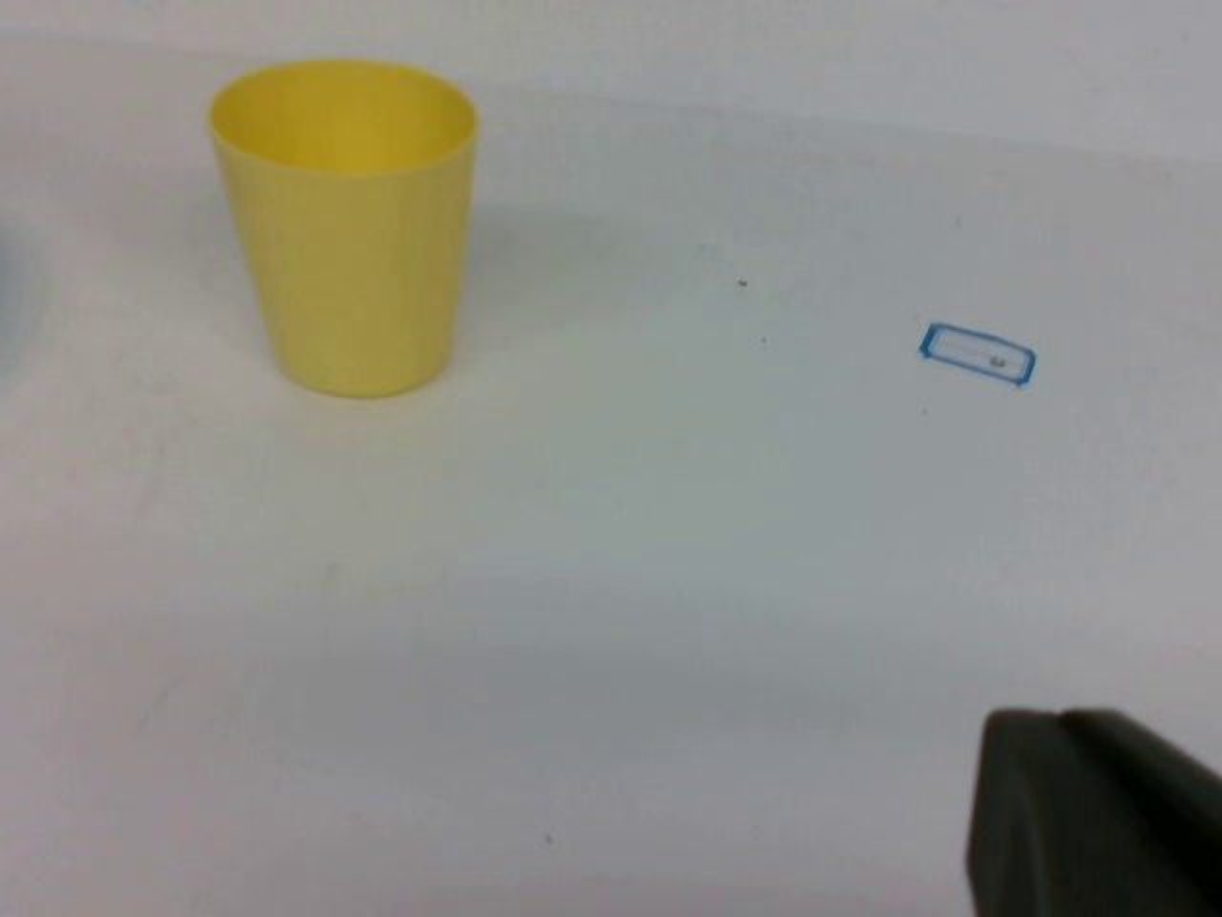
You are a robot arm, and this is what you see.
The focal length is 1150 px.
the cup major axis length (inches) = 4
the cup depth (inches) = 15
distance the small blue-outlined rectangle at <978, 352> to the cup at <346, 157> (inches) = 9
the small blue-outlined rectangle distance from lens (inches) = 16
